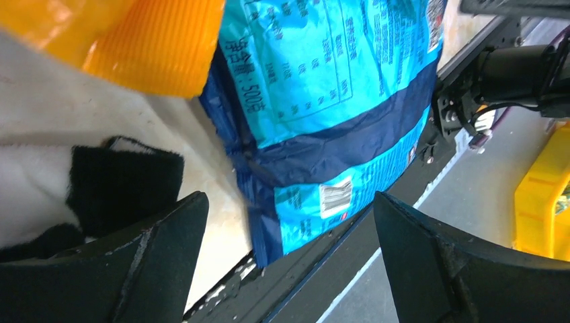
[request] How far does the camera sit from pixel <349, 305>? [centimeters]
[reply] 30.9cm.
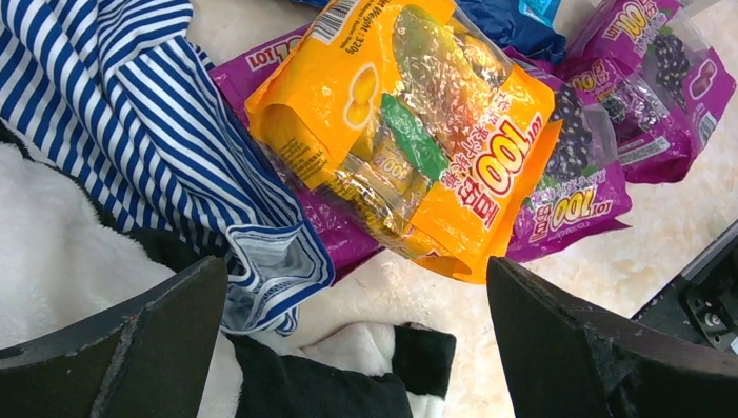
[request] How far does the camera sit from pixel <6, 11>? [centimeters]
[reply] 25.1cm.
